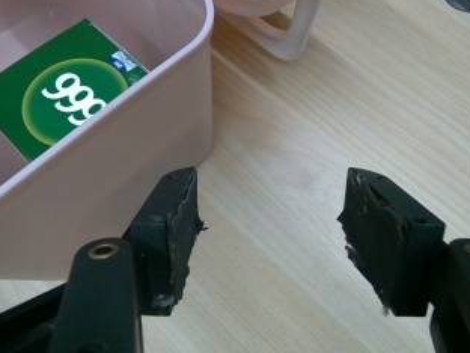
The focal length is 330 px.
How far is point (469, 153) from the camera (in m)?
0.259
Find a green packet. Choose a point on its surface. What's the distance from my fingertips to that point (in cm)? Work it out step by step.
Where the fingertips would meet: at (269, 197), depth ≈ 11.2 cm
Green packet: at (41, 98), depth ≈ 16.9 cm
Forward = object depth − fingertip depth = 16.9 − 11.2 = 5.7 cm
Right of the fingertips ≈ -11.4 cm
Down from the fingertips ≈ -4.7 cm
Distance = √(forward² + right² + down²) = √(5.7² + (-11.4)² + (-4.7)²) = 13.6 cm
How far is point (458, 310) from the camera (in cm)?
6.0
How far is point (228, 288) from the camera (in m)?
0.215
